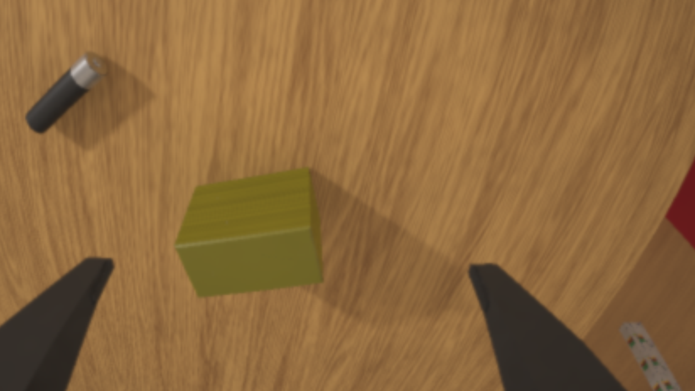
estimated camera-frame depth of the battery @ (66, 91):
17.1 centimetres
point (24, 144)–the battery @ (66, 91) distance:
5.7 centimetres
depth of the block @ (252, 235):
17.9 centimetres
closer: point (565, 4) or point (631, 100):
Point (565, 4)
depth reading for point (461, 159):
22.5 centimetres
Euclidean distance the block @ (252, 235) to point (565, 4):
17.8 centimetres
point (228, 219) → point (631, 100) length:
22.1 centimetres
